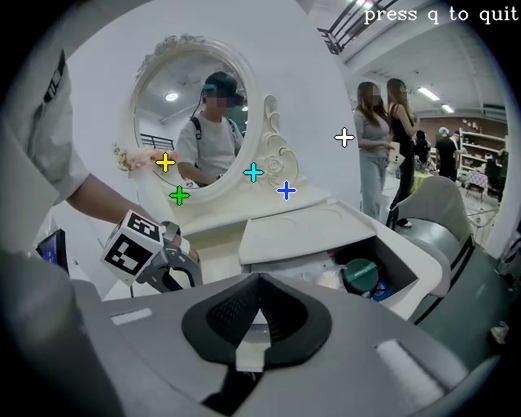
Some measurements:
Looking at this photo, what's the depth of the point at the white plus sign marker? 413 mm
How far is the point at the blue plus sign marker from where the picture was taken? 432 mm
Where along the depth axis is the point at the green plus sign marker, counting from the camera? 399 mm
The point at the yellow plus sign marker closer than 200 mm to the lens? no
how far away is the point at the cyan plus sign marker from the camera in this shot 410 mm
